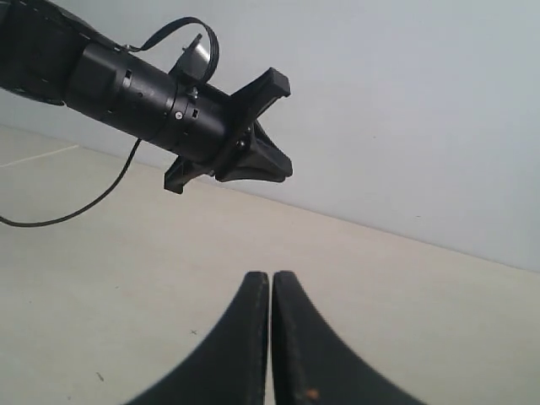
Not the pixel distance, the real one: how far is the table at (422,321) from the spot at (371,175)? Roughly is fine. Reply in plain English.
The Euclidean distance from the table at (422,321) to the spot at (371,175) measures 26 centimetres.

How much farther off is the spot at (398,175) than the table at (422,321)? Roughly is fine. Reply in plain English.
The depth gap between the table at (422,321) and the farther spot at (398,175) is 16 centimetres.

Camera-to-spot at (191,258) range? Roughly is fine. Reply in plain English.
The photo places the spot at (191,258) at a depth of 59 centimetres.

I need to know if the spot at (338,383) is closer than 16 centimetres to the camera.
yes

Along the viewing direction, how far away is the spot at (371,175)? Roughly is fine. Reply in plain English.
The range from the camera to the spot at (371,175) is 69 centimetres.

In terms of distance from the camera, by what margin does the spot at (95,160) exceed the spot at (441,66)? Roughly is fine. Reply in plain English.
Subtracting the depth of the spot at (441,66) from that of the spot at (95,160) gives 30 centimetres.

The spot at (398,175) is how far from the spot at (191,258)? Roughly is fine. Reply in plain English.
The segment joining the spot at (191,258) and the spot at (398,175) has a length of 35 centimetres.

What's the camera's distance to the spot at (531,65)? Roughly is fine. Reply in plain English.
The estimated depth of the spot at (531,65) from the camera is 55 centimetres.

